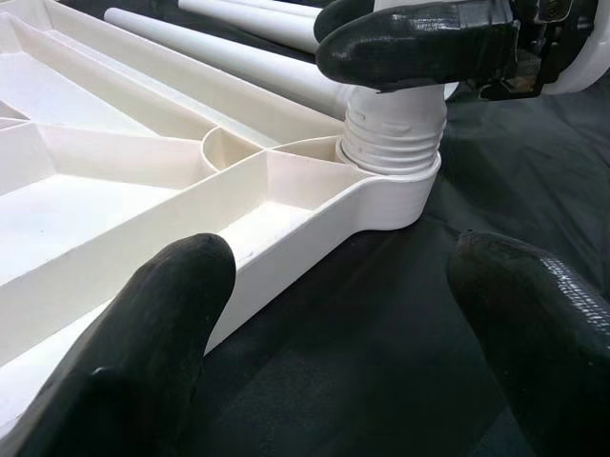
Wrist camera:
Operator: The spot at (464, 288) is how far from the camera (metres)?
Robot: 0.090
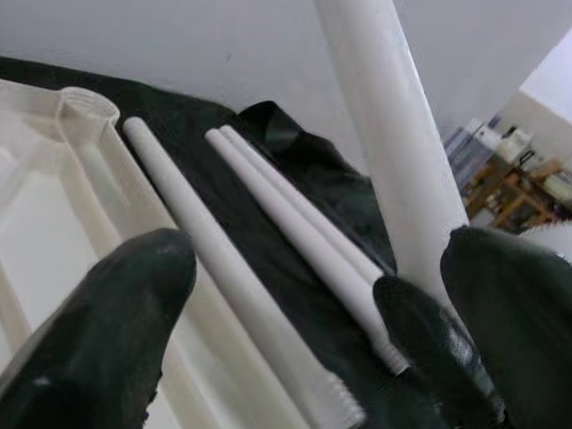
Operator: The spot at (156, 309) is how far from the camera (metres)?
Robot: 0.076
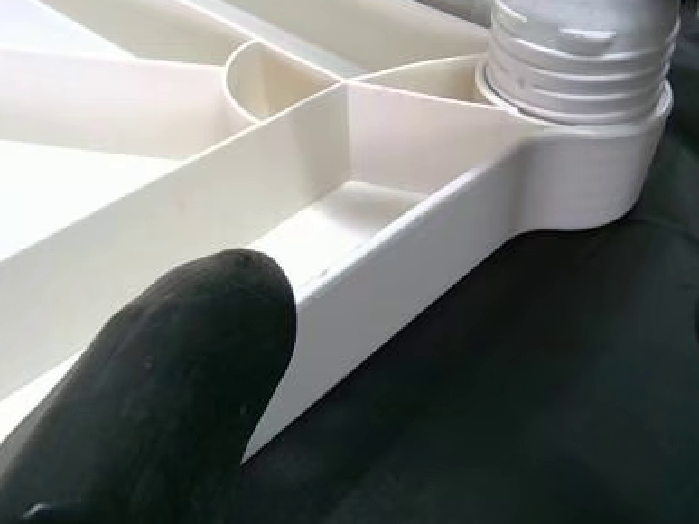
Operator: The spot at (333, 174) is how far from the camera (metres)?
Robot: 0.203
